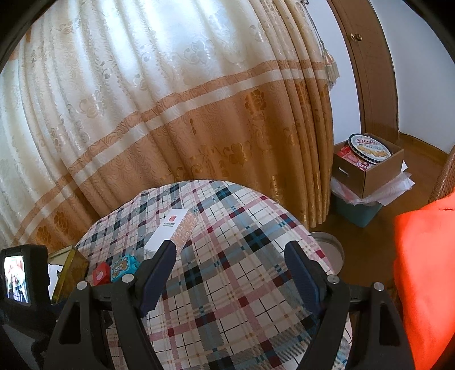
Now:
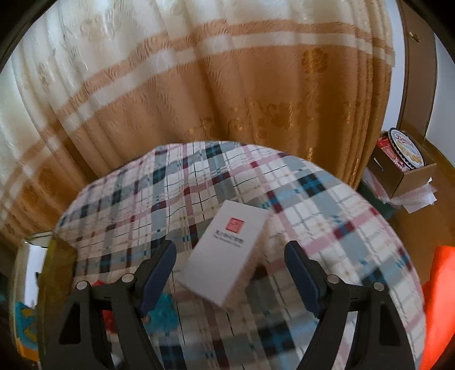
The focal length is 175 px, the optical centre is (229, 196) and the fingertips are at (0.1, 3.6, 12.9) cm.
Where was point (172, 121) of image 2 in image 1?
[150, 173]
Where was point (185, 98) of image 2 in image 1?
[156, 156]
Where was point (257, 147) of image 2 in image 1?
[198, 181]
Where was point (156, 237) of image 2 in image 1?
[139, 239]
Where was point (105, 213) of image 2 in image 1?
[109, 235]
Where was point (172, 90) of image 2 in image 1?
[146, 152]
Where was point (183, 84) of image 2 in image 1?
[153, 146]
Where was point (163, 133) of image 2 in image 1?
[146, 182]
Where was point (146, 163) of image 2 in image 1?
[135, 202]
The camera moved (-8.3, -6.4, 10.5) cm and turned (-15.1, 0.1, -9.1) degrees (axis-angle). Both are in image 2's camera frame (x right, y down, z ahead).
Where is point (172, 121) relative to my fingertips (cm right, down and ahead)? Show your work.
Match in image 1: (150, 173)
Lens distortion: too large to triangulate
Depth ≈ 27.3 cm
Right of the camera ≈ -9.9 cm
Down from the camera ≈ -12.9 cm
Offset = (right, down, depth) - fingertips = (-9.9, -12.9, 27.3) - (0.1, 3.6, 12.9) = (-10.0, -16.5, 14.4) cm
Between the fingers? no
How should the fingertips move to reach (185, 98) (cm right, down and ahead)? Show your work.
Match in image 1: (156, 156)
Lens distortion: too large to triangulate
Depth ≈ 24.4 cm
Right of the camera ≈ -7.1 cm
Down from the camera ≈ -15.8 cm
Offset = (right, down, depth) - fingertips = (-7.1, -15.8, 24.4) - (0.1, 3.6, 12.9) = (-7.2, -19.4, 11.5) cm
Between the fingers? no
